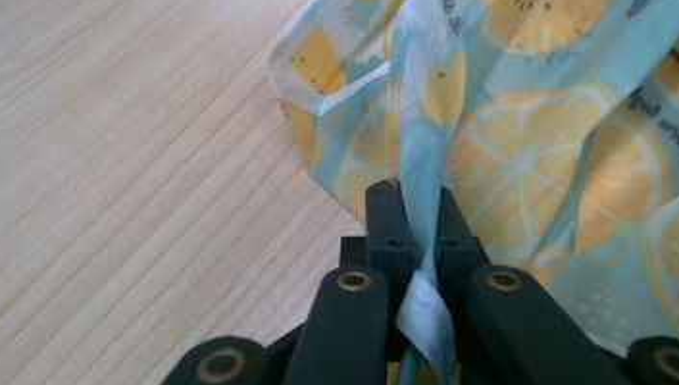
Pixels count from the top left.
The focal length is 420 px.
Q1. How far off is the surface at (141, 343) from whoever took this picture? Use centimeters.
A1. 12.6 cm

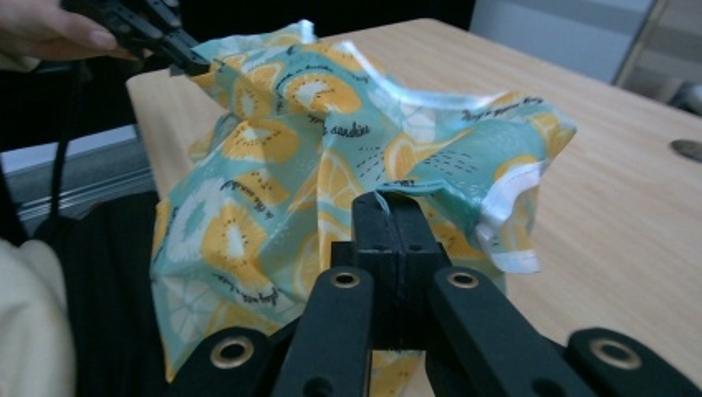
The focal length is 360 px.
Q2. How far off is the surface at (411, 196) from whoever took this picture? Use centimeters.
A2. 11.3 cm

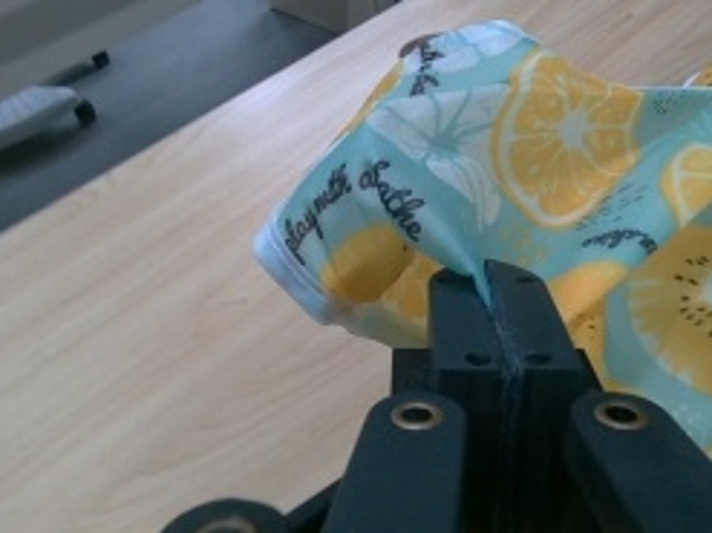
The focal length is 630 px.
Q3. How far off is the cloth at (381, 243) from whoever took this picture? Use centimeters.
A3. 11.8 cm

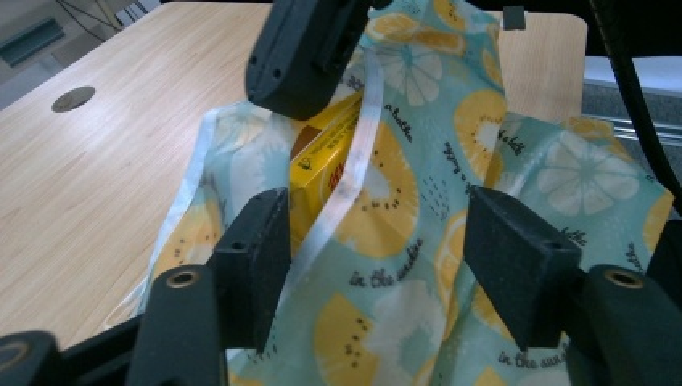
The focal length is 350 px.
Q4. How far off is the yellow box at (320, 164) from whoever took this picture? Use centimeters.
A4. 11.2 cm

